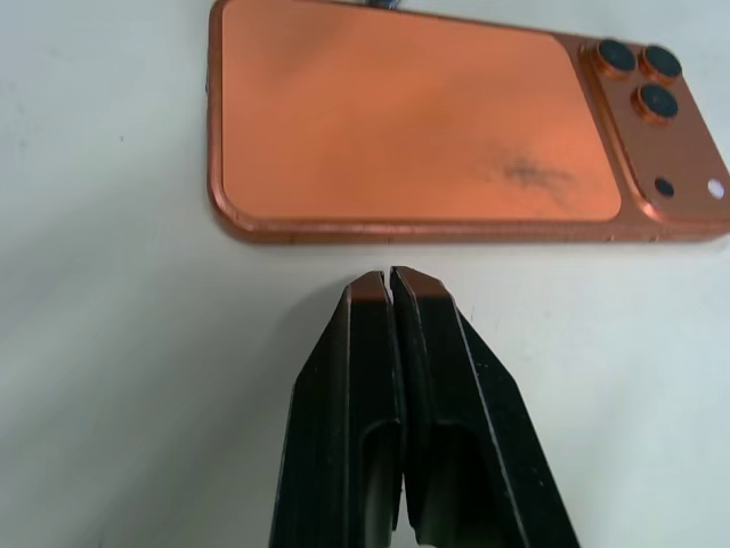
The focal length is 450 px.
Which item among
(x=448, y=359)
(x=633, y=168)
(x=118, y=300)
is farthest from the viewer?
(x=633, y=168)

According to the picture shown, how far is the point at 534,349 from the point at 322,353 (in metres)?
0.067

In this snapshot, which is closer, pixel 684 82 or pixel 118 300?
pixel 118 300

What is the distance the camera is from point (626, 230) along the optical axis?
126mm

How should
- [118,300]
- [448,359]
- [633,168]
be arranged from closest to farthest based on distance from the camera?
[448,359], [118,300], [633,168]

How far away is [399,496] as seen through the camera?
0.064 meters

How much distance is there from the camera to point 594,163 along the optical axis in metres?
0.132

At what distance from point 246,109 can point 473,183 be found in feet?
0.197

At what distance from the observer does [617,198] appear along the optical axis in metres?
0.129

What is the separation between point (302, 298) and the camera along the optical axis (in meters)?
0.103

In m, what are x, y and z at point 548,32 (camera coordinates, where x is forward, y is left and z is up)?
(0.151, -0.064, 0.081)

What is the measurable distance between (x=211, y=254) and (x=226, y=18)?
0.062m

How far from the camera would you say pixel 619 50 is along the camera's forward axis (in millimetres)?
151

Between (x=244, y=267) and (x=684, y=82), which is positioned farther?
(x=684, y=82)

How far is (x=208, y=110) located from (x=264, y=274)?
4.3 centimetres

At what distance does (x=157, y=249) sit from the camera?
0.330ft

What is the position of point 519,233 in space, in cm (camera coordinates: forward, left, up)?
(11.8, -4.2, 1.0)

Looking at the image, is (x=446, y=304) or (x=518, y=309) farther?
(x=518, y=309)

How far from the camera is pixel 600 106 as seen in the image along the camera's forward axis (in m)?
0.142

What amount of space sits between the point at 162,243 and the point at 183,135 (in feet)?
0.094

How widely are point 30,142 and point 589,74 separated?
6.38 inches

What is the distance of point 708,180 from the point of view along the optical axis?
13.9cm

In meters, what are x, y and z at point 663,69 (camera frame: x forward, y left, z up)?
(0.153, -0.104, 0.069)
